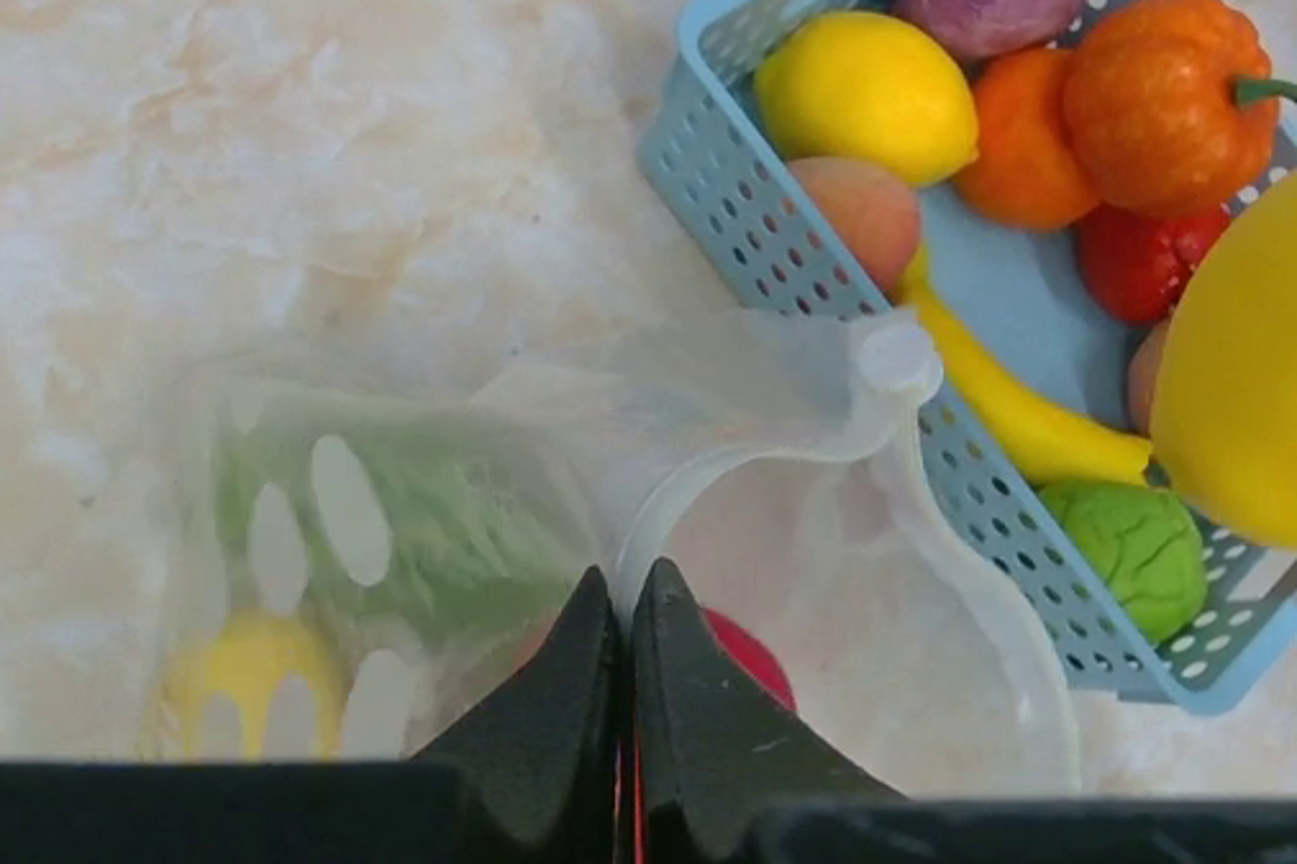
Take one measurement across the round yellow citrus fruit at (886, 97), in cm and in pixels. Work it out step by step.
Physical size ≈ 8.6 cm
Edges: (757, 69), (975, 117)
Size in pixels = √((975 − 757)² + (117 − 69)²) = 223 px
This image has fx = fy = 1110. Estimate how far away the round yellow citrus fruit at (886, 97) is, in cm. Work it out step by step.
Distance from the camera = focal length × physical size / size in pixels = 1110 × 8.6 / 223 = 42.8 cm
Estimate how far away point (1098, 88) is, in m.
0.406
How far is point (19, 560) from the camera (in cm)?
34.7
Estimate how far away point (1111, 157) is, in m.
0.413
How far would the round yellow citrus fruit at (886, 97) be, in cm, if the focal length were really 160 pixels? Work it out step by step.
Distance from the camera = focal length × physical size / size in pixels = 160 × 8.6 / 223 = 6.2 cm
